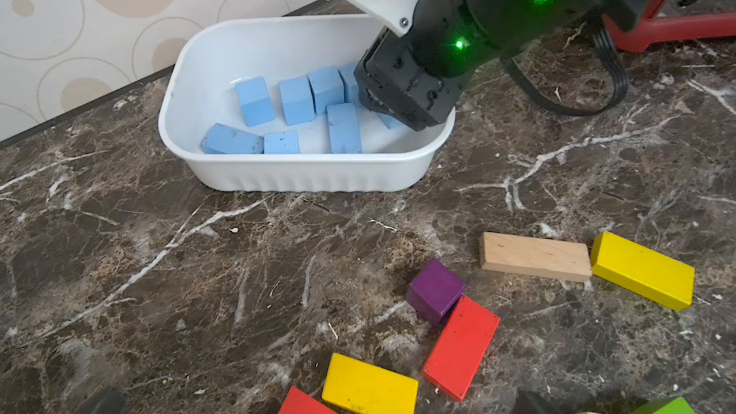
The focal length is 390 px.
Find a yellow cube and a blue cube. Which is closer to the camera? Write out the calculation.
Yellow cube: at (366, 389), depth ≈ 25.7 cm
Blue cube: at (255, 101), depth ≈ 37.3 cm
Depths: 25.7 < 37.3
Closer: yellow cube
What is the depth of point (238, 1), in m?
0.488
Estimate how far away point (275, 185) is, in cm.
33.5
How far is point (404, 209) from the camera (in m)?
0.338
